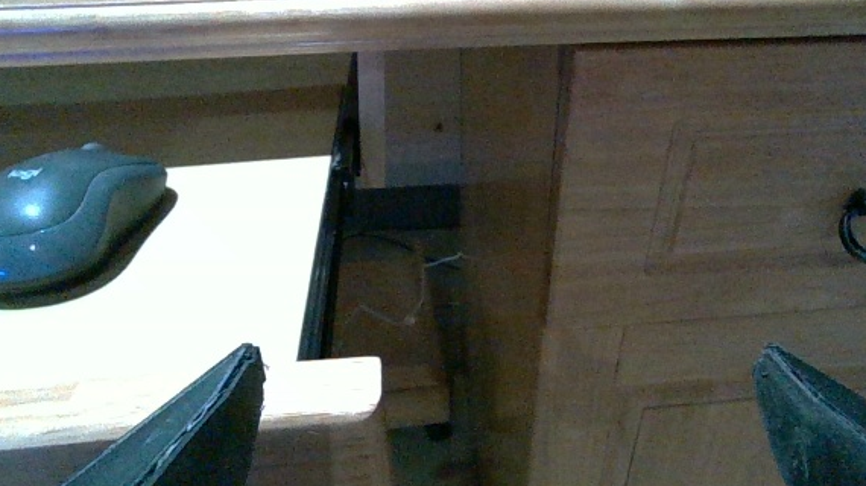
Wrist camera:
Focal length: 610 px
Input: Quick sanity check: is the mouse closer than 10 inches to the end effector tips? Answer yes or no.
Output: yes
